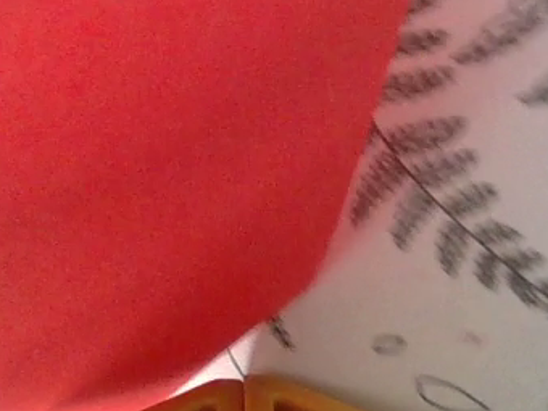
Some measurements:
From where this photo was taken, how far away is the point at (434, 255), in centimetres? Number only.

7.5

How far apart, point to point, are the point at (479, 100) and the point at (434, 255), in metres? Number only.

0.018

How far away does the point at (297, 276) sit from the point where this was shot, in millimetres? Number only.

84

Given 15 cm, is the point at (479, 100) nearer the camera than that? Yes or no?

yes

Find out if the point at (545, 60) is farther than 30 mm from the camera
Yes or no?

yes

